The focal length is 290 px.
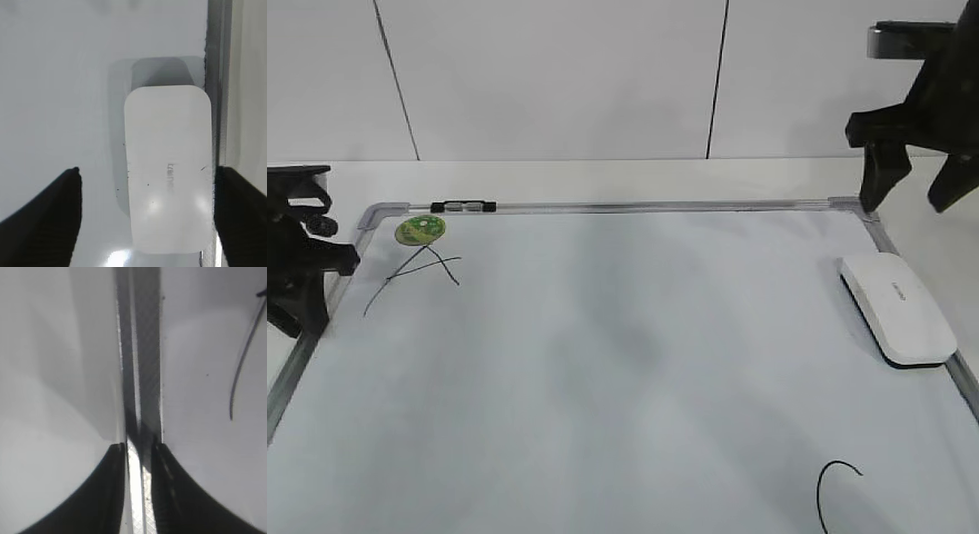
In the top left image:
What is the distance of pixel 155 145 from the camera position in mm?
204

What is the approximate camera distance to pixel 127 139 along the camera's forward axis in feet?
0.678

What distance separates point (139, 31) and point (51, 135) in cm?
10.6

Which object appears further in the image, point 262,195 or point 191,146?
point 191,146

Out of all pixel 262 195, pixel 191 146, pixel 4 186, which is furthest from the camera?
pixel 4 186

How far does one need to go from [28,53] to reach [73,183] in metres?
0.150

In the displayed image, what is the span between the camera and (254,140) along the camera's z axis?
0.769ft

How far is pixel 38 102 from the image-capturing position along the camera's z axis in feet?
0.759

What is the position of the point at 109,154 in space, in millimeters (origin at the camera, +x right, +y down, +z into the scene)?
(-20, 17, 237)

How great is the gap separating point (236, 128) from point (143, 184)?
89 mm

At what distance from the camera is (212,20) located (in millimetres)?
207

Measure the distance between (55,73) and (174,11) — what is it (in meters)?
0.100

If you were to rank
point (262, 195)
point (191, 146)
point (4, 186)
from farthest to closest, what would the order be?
point (4, 186) > point (191, 146) > point (262, 195)

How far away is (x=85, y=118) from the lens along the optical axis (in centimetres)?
23.2

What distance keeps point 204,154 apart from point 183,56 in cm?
7.4

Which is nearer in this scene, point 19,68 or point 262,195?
point 262,195

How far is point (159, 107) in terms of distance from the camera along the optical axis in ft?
0.656

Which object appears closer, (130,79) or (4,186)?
(130,79)

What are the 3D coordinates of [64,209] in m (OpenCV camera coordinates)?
(-0.023, 0.025, 0.099)

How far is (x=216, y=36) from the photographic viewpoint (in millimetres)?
210

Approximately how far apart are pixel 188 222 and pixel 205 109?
86mm

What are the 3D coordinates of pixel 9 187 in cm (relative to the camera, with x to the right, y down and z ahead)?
(-10.2, 4.5, 25.2)

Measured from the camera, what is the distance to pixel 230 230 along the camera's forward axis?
3.99 inches
